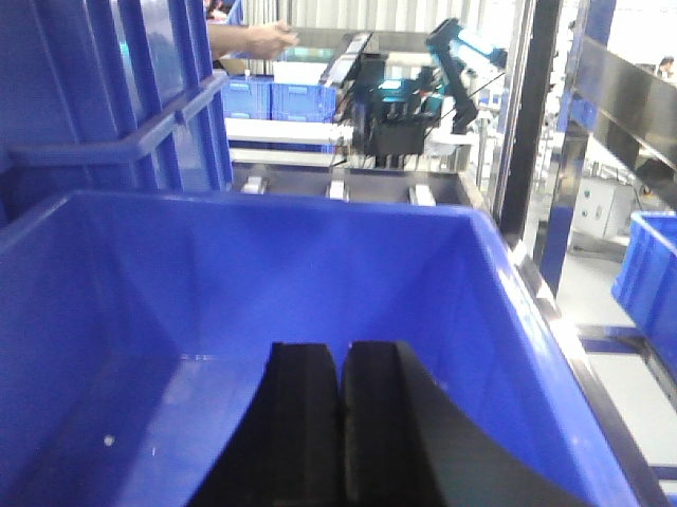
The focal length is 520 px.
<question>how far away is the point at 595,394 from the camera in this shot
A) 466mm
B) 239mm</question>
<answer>A</answer>
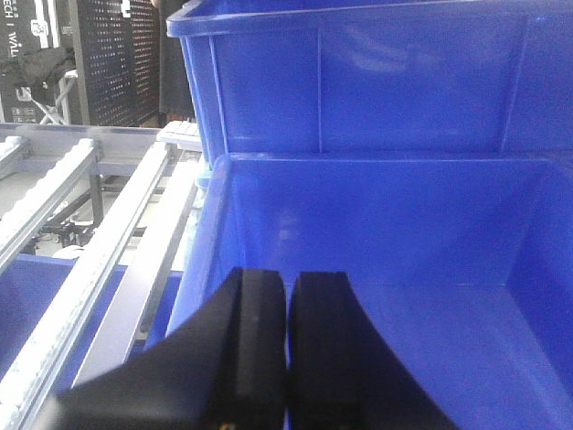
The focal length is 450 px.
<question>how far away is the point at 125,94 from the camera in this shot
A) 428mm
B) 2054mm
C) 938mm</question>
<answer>B</answer>
